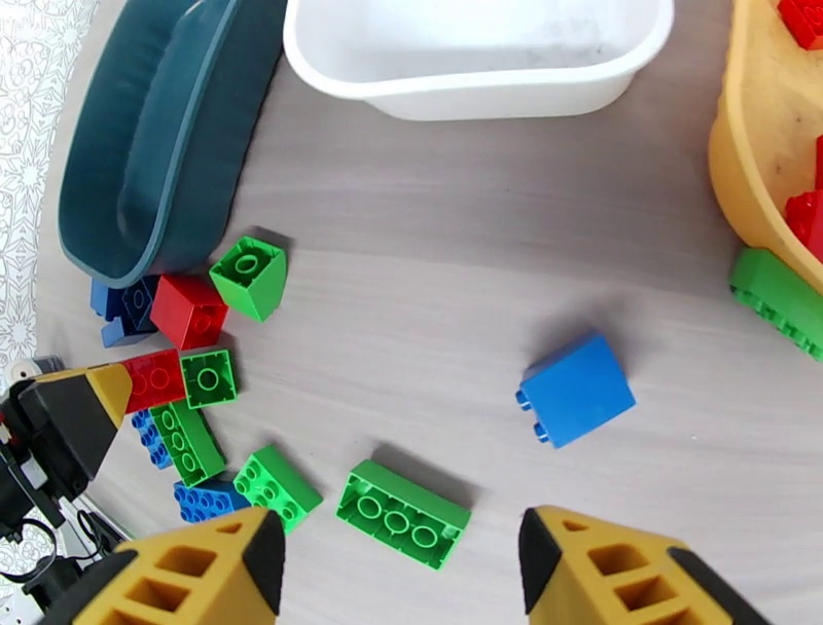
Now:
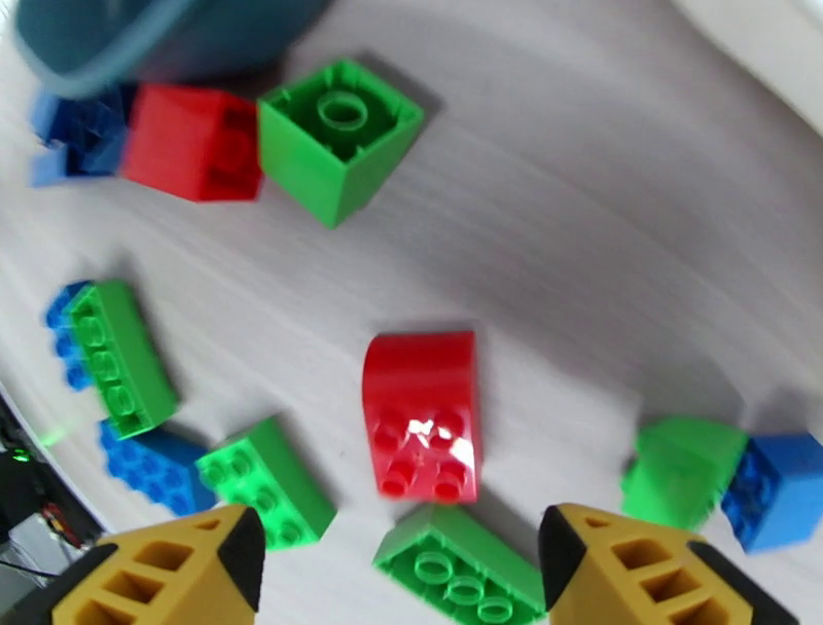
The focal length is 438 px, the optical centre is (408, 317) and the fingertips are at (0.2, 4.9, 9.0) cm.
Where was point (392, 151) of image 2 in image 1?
[275, 274]
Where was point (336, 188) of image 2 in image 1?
[251, 301]
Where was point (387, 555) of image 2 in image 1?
[341, 506]
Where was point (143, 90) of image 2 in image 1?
[159, 279]
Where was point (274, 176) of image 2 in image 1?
[229, 305]
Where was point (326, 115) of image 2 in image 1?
[239, 268]
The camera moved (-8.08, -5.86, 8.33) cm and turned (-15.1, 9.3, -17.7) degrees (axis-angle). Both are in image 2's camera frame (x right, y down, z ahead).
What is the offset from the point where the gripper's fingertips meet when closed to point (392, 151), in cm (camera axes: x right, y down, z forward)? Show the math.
Same point in image 1: (275, 274)
Lens distortion: small
Without the rotation = (275, 274) rotated by (15.1, -9.3, 17.7) degrees = (221, 88)
Parallax in x = 221 - 392 = -171 px
Pixels from centre = 221 - 408 = -187 px
Depth = (focal length * move right - pixels from centre * move ahead) / parallax = (438 * (-8.08) - (-187) * 8.33) / (-171) = (-3539.04 - (-1557.71)) / (-171) = -1981.33 / (-171) = 11.6 cm
Right of the camera ~ -0.5 cm
Down from the camera ~ -4.6 cm
From the fingertips = (right, down, depth) - fingertips = (-0.5, -4.6, 11.6) - (0.2, 4.9, 9.0) = (-0.7, -9.5, 2.6) cm
Between the fingers? no
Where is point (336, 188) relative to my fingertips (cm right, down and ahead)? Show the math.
Same point in image 1: (251, 301)
Lens distortion: too large to triangulate
Depth ~ 10.2 cm
Right of the camera ~ -1.8 cm
Down from the camera ~ -3.1 cm
From the fingertips = (right, down, depth) - fingertips = (-1.8, -3.1, 10.2) - (0.2, 4.9, 9.0) = (-2.0, -8.0, 1.2) cm
Between the fingers? no
